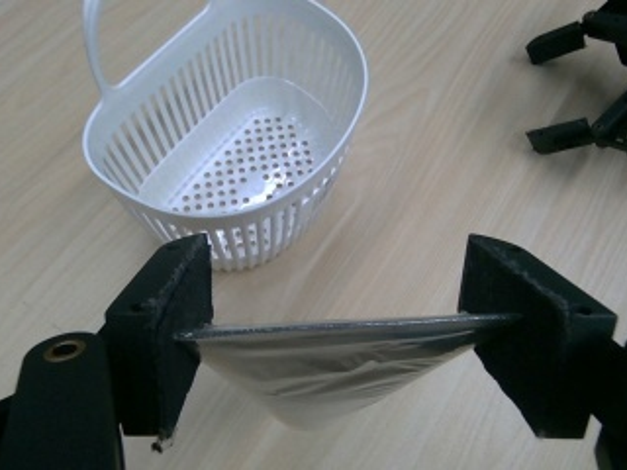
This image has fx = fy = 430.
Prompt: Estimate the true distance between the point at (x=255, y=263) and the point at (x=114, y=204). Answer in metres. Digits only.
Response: 0.115

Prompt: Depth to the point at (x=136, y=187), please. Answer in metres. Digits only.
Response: 0.265

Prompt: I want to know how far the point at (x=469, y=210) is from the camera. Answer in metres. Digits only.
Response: 0.321

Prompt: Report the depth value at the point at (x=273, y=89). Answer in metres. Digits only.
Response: 0.322

